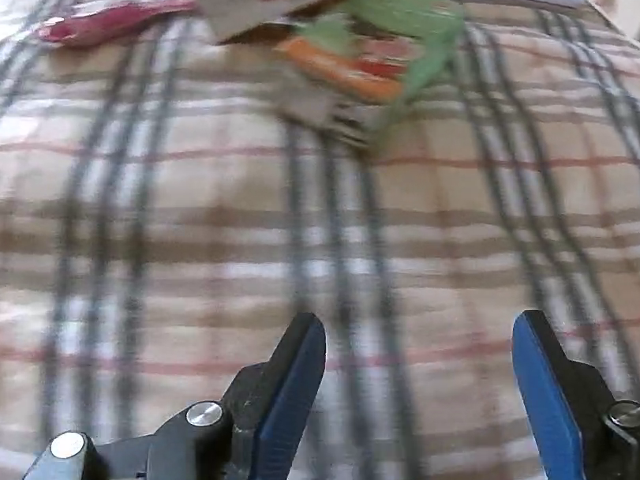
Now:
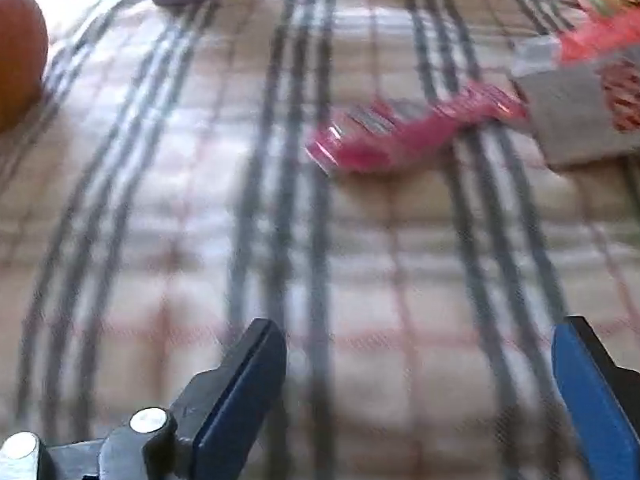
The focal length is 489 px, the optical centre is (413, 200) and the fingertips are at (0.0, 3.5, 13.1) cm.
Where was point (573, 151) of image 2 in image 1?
[233, 26]
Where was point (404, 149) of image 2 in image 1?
[92, 26]
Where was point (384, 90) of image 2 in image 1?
out of view
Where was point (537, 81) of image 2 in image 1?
out of view
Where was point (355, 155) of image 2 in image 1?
[58, 33]
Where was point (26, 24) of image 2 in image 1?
out of view
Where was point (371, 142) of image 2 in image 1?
[69, 22]
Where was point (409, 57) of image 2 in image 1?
out of view
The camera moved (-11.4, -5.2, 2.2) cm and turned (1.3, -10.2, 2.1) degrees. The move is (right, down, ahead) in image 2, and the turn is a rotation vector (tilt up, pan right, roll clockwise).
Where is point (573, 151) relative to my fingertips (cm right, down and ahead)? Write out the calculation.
Match in image 1: (233, 26)
Lens distortion: too large to triangulate
Estimated depth ~ 19.2 cm
Right of the camera ~ 6.5 cm
Down from the camera ~ -2.0 cm
From the fingertips = (right, down, depth) - fingertips = (6.5, -2.0, 19.2) - (0.0, 3.5, 13.1) = (6.5, -5.5, 6.1) cm
Between the fingers? no
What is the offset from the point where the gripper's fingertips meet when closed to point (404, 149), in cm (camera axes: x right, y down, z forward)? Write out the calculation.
Match in image 1: (92, 26)
Lens distortion: too large to triangulate
Estimated depth ~ 18.8 cm
Right of the camera = (x - centre x) * depth / focal length = (404 - 413) * 18.8 / 489 = -0.3 cm
Down from the camera = (y - centre y) * depth / focal length = (149 - 200) * 18.8 / 489 = -2.0 cm
From the fingertips = (right, down, depth) - fingertips = (-0.3, -2.0, 18.8) - (0.0, 3.5, 13.1) = (-0.3, -5.5, 5.7) cm
Between the fingers? no
